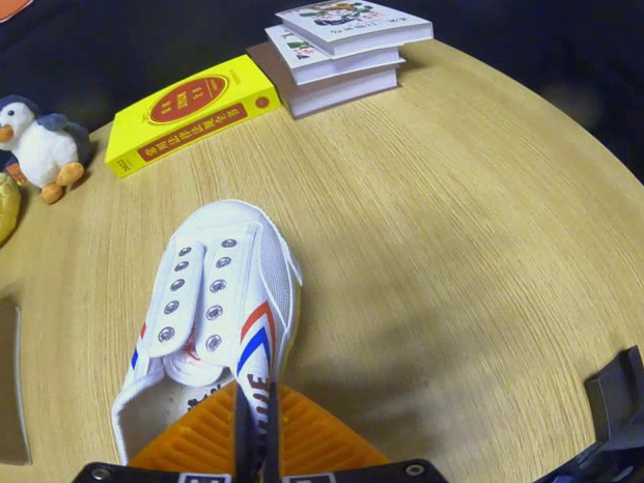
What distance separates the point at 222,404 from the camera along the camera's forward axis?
0.12m

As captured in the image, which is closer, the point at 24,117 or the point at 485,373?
the point at 485,373

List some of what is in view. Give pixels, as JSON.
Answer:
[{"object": "white lace-less shoe", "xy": [217, 302]}]

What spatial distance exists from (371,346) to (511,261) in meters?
0.14

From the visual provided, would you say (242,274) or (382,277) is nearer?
(242,274)

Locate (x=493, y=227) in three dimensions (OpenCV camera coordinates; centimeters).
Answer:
(15.5, -1.5, 27.9)

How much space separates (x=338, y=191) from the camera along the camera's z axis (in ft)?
1.10

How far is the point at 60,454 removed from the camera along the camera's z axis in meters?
0.20

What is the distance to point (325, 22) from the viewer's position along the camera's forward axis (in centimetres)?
41.1

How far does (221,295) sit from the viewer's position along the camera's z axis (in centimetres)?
16.4

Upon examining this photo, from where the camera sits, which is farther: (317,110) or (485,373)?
(317,110)

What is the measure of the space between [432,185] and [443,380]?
0.670 feet

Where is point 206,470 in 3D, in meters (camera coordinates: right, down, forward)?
(-0.029, 0.077, 0.073)

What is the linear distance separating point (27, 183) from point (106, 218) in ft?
1.17

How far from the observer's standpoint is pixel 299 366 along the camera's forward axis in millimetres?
239

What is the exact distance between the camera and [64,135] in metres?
0.41

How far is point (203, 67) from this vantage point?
0.60 m

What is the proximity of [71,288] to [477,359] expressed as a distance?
1.408 feet
